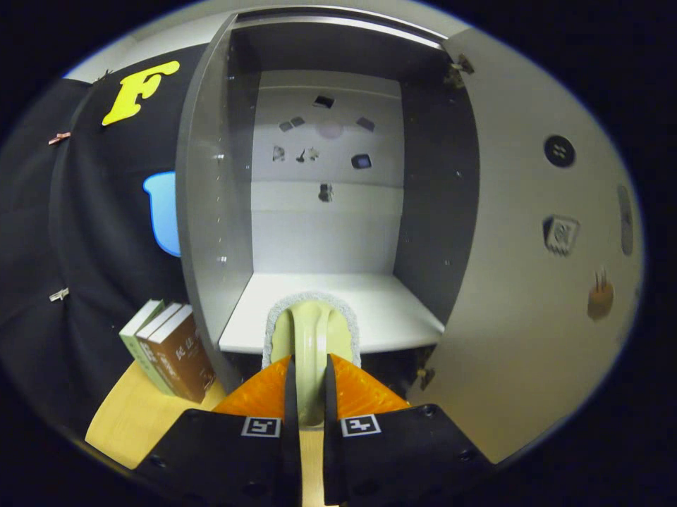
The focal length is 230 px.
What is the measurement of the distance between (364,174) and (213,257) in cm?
38.3

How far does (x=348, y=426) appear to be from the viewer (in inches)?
2.39

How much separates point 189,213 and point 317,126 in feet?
1.269

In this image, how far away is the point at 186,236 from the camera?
0.198m

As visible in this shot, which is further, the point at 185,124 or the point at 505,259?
the point at 505,259

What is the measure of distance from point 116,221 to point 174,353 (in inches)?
20.00

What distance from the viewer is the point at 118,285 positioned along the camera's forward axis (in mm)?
494

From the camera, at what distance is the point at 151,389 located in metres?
0.344

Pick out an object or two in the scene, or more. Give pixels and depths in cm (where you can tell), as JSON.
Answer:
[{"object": "grey cabinet", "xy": [207, 211], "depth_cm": 24.0}, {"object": "scrubbing brush", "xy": [312, 331], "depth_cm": 14.0}, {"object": "wooden tabletop", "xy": [137, 415]}]

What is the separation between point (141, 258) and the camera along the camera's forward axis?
0.510m

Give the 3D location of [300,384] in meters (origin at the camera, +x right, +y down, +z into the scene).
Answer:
(-0.020, 0.086, 0.112)

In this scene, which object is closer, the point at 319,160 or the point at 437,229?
the point at 437,229

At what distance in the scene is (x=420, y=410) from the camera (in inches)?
2.62

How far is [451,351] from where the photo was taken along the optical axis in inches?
11.31

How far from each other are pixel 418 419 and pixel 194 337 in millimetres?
487

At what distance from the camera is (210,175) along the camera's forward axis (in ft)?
0.775

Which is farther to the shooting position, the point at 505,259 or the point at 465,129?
the point at 465,129

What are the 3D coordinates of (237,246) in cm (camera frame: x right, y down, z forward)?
(-17.6, -1.5, 37.6)
